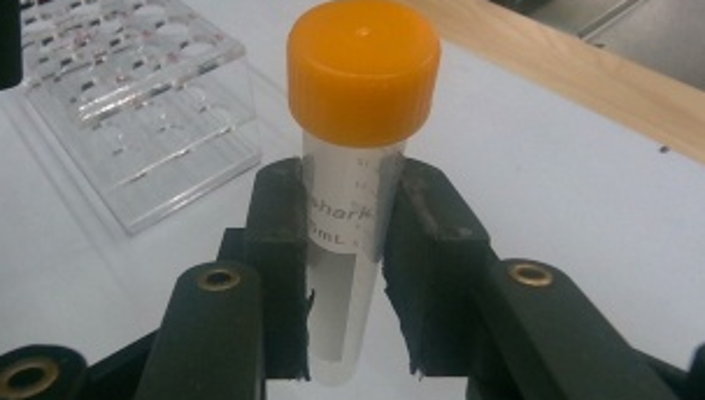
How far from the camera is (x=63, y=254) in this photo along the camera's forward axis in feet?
0.750

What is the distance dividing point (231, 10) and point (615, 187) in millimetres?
287

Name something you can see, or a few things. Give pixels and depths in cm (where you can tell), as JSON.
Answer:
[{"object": "clear plastic rack", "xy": [143, 91]}, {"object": "orange cap", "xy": [364, 68], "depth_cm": 5.9}, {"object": "clear tube", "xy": [345, 243]}]

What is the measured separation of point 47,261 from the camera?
8.88 inches

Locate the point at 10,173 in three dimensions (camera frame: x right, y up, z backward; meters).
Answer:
(-0.188, 0.015, -0.262)

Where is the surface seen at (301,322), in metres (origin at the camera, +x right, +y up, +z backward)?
(-0.008, -0.019, -0.079)

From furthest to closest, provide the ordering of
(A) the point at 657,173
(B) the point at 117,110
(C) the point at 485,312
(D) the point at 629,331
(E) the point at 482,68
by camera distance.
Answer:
(E) the point at 482,68
(A) the point at 657,173
(D) the point at 629,331
(B) the point at 117,110
(C) the point at 485,312

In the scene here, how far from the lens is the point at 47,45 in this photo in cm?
22.2

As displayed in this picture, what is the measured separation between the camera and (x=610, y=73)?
14.67 inches

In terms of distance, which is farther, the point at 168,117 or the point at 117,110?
the point at 168,117

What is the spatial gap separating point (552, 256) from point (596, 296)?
0.97 inches

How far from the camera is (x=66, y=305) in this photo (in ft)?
0.693

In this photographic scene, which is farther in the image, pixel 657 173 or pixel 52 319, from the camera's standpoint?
pixel 657 173

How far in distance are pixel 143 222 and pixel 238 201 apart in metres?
0.048

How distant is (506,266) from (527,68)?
1.082 feet

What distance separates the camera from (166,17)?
0.239 meters

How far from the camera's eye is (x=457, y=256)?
7.8 cm

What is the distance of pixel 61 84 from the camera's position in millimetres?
204
